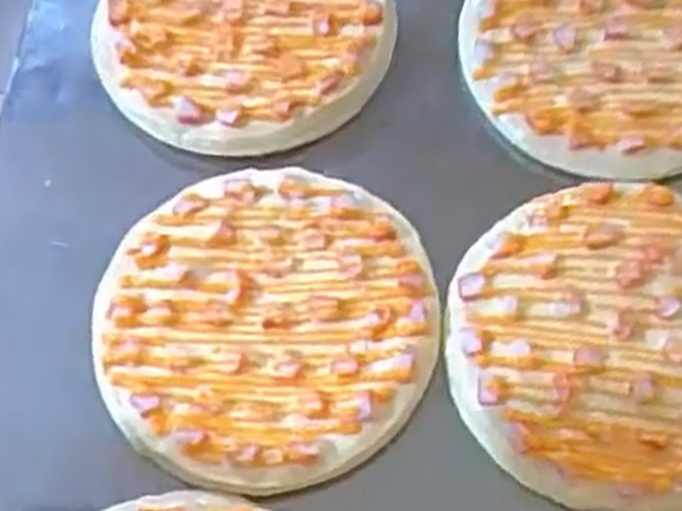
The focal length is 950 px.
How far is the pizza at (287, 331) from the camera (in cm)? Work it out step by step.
Endpoints: (89, 331), (440, 331)
Real size ~ 20.8 cm
Apparent size = 440 - 89 = 351 px
Depth = focal length * real size / apparent size = 950 * 20.8 / 351 = 56.3 cm
